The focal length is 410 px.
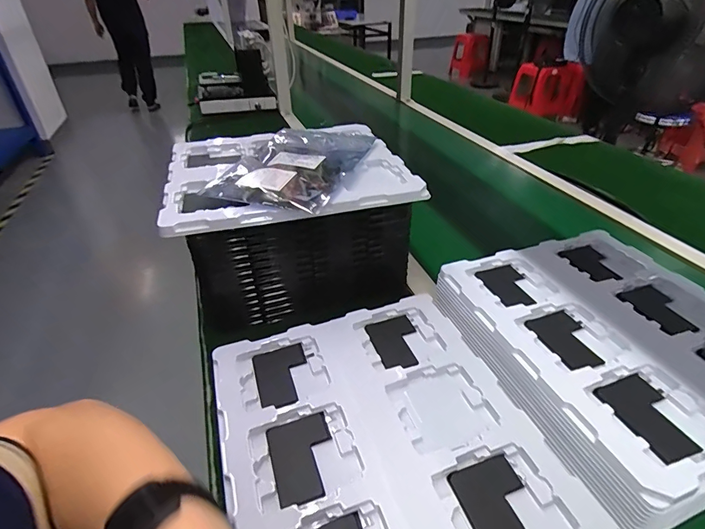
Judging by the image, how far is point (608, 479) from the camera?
1.065 ft

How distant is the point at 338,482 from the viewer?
347mm

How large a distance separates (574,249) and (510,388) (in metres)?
0.27

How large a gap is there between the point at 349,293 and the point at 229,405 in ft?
0.73

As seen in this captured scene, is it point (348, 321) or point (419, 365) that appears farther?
point (348, 321)

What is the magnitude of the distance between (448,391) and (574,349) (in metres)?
0.14

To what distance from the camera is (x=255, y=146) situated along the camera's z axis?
2.076 ft

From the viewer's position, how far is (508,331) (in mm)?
440

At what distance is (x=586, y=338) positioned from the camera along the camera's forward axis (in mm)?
441

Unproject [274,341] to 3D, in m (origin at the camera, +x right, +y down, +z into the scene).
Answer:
(-0.091, 0.089, 0.479)

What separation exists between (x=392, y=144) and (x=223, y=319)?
3.584ft

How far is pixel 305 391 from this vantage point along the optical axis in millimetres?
425

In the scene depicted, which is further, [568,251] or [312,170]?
[568,251]

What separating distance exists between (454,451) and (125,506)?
261 mm

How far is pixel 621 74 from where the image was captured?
3.404ft

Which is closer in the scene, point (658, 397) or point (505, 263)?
point (658, 397)

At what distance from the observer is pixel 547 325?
0.45 metres

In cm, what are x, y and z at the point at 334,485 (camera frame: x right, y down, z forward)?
(-1.5, 18.6, 34.5)

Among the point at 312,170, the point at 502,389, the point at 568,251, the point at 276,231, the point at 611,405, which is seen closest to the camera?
the point at 611,405

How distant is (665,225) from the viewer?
3.176 feet

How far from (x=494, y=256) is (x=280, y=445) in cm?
35.8

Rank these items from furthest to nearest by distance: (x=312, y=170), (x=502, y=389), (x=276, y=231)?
1. (x=312, y=170)
2. (x=276, y=231)
3. (x=502, y=389)

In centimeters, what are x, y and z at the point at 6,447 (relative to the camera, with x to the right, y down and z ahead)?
(-20.7, 10.9, 24.6)
